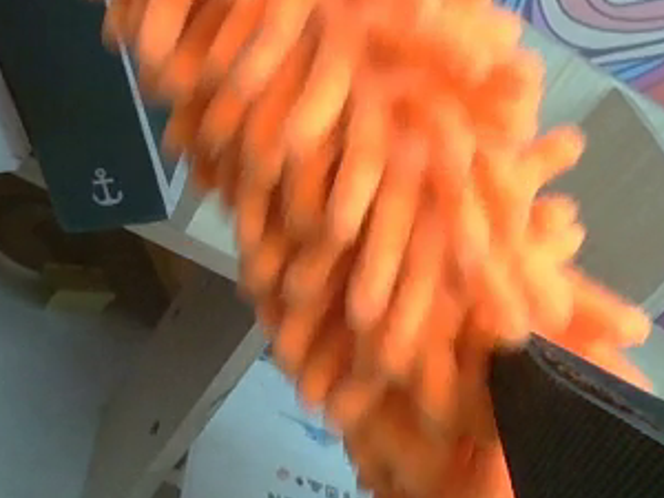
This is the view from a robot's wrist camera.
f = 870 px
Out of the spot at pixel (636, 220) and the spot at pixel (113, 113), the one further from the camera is the spot at pixel (636, 220).
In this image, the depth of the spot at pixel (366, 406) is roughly 6.1 in.
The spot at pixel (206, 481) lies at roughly 16.2 in from the camera.
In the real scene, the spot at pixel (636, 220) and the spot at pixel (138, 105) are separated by 9.4 in, point to point.
